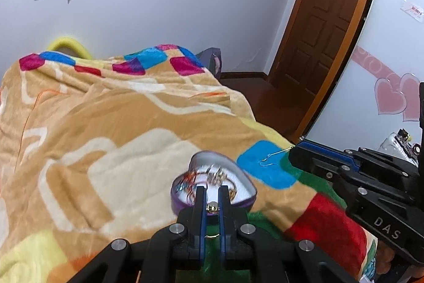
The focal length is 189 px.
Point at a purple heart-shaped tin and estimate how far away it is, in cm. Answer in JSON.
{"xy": [243, 188], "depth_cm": 23.4}
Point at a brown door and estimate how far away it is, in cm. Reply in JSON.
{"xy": [323, 26], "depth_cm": 132.9}
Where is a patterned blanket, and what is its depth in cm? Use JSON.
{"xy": [105, 137], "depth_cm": 26.0}
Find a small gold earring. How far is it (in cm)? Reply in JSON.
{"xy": [212, 207], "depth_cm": 13.0}
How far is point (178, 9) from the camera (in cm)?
113.5
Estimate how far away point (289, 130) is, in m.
1.520
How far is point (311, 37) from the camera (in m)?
1.486
